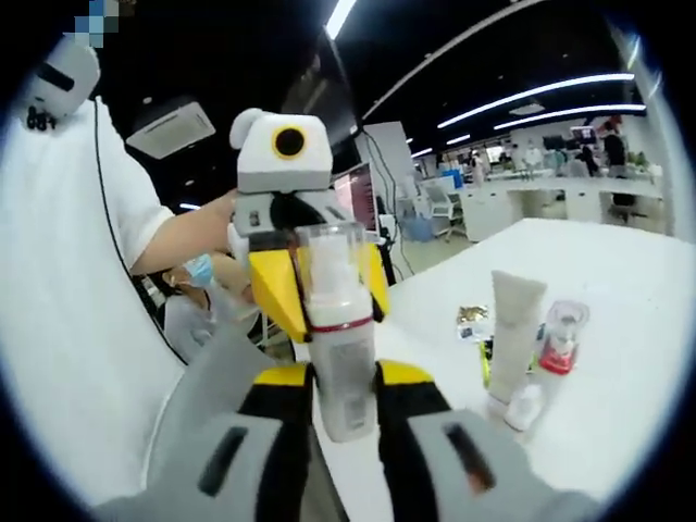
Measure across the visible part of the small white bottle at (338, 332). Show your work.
Actual size ≈ 2.4 cm
Edge pixels: (312, 335), (373, 329)
Size in pixels = √((373 - 312)² + (335 - 329)²) = 61 px
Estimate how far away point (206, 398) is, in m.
0.188
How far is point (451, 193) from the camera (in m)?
3.020
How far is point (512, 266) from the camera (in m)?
0.514
